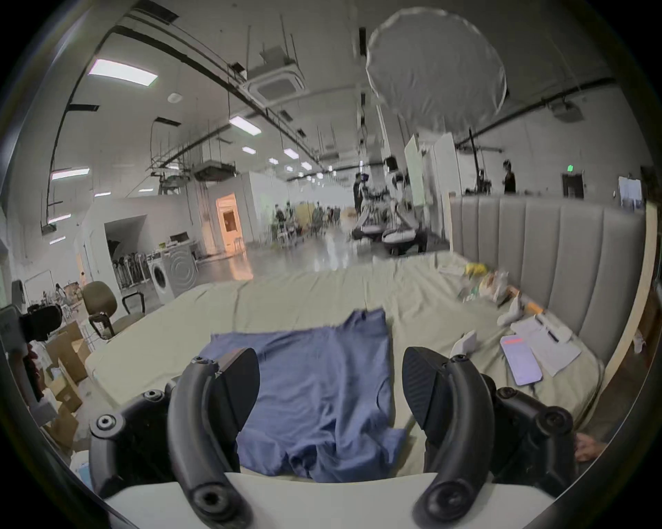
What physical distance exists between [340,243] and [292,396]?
460.9 cm

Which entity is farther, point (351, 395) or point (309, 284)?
point (309, 284)

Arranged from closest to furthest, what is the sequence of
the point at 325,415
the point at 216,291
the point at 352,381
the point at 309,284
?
the point at 325,415 → the point at 352,381 → the point at 309,284 → the point at 216,291

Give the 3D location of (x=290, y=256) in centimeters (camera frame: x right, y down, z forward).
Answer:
(-94.4, -20.5, 450.7)

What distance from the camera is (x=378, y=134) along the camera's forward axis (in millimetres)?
6126

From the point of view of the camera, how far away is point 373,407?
0.295 metres

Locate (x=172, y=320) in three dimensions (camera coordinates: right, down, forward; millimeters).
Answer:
(-838, 296, 784)

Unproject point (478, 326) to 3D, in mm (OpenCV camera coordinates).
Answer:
(427, 178, 444)

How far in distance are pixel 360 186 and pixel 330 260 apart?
1915 mm

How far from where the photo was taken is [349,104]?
18.366 ft

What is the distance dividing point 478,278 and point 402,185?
233.0cm

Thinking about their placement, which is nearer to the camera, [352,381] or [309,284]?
[352,381]

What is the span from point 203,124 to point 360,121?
225.62 inches

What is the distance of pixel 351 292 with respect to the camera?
2.758 ft

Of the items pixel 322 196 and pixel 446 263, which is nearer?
pixel 446 263

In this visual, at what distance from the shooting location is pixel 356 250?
360.7cm

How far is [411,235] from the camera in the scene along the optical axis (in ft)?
9.199

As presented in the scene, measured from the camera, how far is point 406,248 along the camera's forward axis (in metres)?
2.838

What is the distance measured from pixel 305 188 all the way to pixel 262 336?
23.951ft

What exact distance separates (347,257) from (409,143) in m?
2.892

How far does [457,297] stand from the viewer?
24.05 inches

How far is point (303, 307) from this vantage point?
78.2cm

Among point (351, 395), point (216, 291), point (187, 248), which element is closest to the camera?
point (351, 395)
